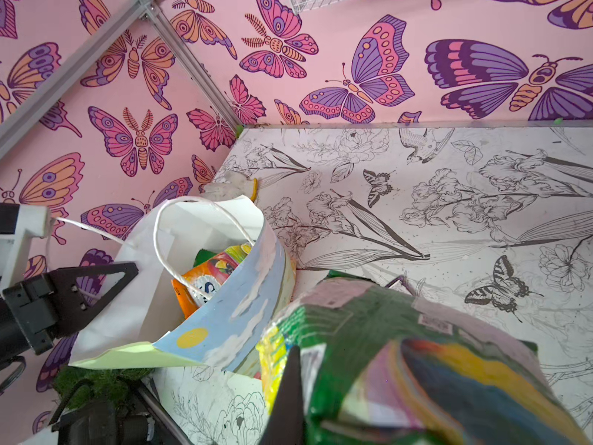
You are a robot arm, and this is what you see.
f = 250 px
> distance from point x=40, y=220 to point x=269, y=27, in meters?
Approx. 0.540 m
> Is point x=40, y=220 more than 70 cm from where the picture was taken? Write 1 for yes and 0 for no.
0
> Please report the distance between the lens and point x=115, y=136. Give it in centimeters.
Approx. 64.1 cm
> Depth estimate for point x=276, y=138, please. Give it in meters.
Approx. 0.766 m
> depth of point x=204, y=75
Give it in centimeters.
Approx. 77.1 cm
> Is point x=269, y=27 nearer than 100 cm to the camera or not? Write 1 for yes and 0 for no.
1
